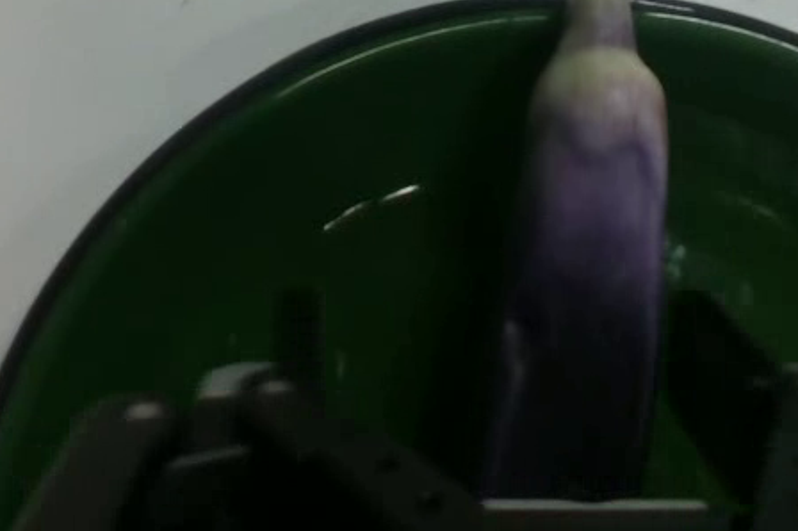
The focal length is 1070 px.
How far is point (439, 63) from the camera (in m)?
0.216
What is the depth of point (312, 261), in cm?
21.8
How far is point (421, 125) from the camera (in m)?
0.220
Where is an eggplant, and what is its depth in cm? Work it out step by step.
Location: (590, 241)
Endpoints: (513, 223), (664, 244)
Size in pixels = sqrt((664 - 513)**2 + (244 - 223)**2) = 152 px
Real size ~ 2.6 cm
Distance from the camera = focal length * real size / size in pixels = 1070 * 2.6 / 152 = 18.3 cm
